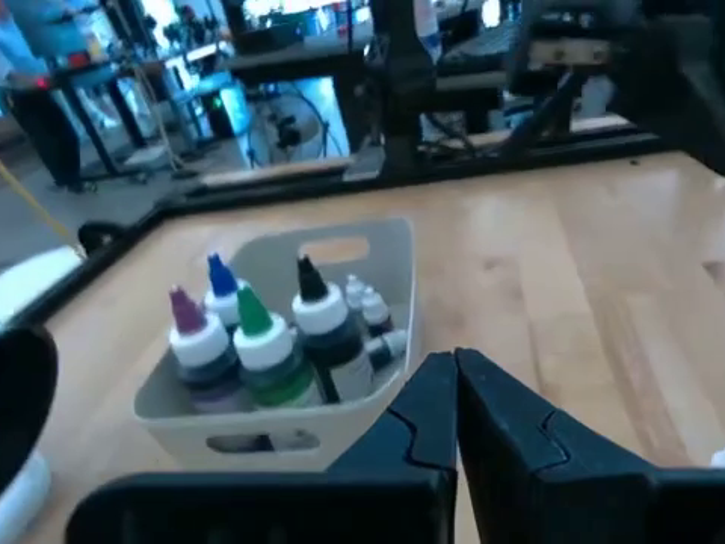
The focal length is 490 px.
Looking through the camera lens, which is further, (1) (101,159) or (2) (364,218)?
(1) (101,159)

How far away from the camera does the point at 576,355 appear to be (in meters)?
0.319

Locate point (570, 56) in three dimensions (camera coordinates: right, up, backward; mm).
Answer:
(106, 110, -241)

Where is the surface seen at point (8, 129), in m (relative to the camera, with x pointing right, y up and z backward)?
(-3.463, 1.401, -5.094)

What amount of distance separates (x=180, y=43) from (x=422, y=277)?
15.536 ft

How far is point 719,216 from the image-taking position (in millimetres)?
423

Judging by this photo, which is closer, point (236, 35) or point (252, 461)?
point (252, 461)

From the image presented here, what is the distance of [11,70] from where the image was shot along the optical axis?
3.765 metres

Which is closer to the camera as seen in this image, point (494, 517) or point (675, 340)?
point (494, 517)

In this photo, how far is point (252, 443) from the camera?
0.803 feet

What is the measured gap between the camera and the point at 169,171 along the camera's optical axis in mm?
4349

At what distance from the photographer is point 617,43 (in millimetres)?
232

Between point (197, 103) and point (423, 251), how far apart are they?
15.831 feet

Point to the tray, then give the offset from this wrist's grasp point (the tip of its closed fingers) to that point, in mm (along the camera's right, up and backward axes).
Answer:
(369, 241), offset (-13, 44, -274)

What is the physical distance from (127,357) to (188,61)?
4724 mm

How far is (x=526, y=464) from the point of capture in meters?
0.059

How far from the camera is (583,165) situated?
0.593 meters

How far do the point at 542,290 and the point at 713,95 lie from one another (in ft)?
0.649
